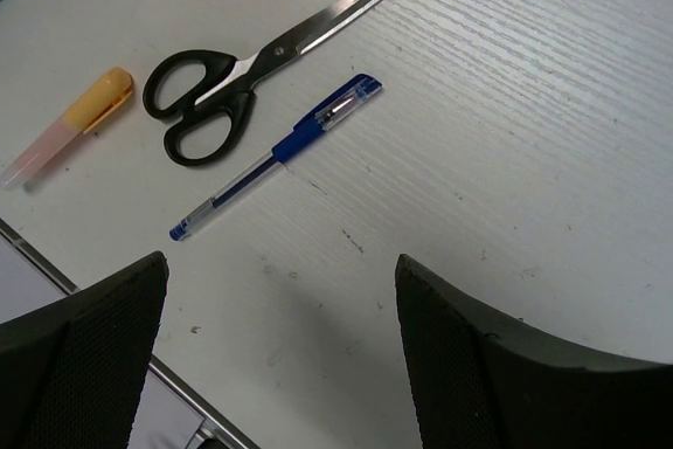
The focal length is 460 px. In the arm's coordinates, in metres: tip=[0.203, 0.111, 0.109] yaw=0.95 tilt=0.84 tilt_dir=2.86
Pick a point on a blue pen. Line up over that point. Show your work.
Blue pen: at (358, 91)
Where the gripper would land: (351, 226)
Offset right in the image ≈ 0.004 m
Offset up in the image ≈ 0.069 m
Image right, in the arm's axes = (cos(yaw), sin(yaw)) = (cos(0.95), sin(0.95)) = (0.582, 0.813)
Image up, in the arm's axes = (-sin(yaw), cos(yaw)) = (-0.813, 0.582)
Move = offset right × image right + offset up × image up = 0.004 × (0.582, 0.813) + 0.069 × (-0.813, 0.582) = (-0.054, 0.043) m
Target = tip + move = (0.203, 0.111) + (-0.054, 0.043) = (0.149, 0.154) m
Distance to move = √((-0.054)² + 0.043²) = 0.069 m
Lined up to begin with (within 0.02 m)? 0.069 ≥ 0.02, so no
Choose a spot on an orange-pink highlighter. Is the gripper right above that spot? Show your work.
Orange-pink highlighter: at (110, 91)
Where the gripper would land: (351, 226)
Offset right in the image ≈ -0.141 m
Offset up in the image ≈ 0.073 m
Image right, in the arm's axes = (cos(yaw), sin(yaw)) = (cos(0.95), sin(0.95)) = (0.582, 0.813)
Image up, in the arm's axes = (-sin(yaw), cos(yaw)) = (-0.813, 0.582)
Move = offset right × image right + offset up × image up = -0.141 × (0.582, 0.813) + 0.073 × (-0.813, 0.582) = (-0.141, -0.072) m
Target = tip + move = (0.203, 0.111) + (-0.141, -0.072) = (0.062, 0.039) m
Distance to move = √((-0.141)² + (-0.072)²) = 0.158 m
Lined up (within 0.02 m)? 0.158 ≥ 0.02, so no
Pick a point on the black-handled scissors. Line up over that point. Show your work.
Black-handled scissors: at (224, 91)
Where the gripper would land: (351, 226)
Offset right in the image ≈ -0.071 m
Offset up in the image ≈ 0.071 m
Image right, in the arm's axes = (cos(yaw), sin(yaw)) = (cos(0.95), sin(0.95)) = (0.582, 0.813)
Image up, in the arm's axes = (-sin(yaw), cos(yaw)) = (-0.813, 0.582)
Move = offset right × image right + offset up × image up = -0.071 × (0.582, 0.813) + 0.071 × (-0.813, 0.582) = (-0.099, -0.016) m
Target = tip + move = (0.203, 0.111) + (-0.099, -0.016) = (0.104, 0.095) m
Distance to move = √((-0.099)² + (-0.016)²) = 0.100 m
Lined up to begin with (within 0.02 m)? 0.100 ≥ 0.02, so no
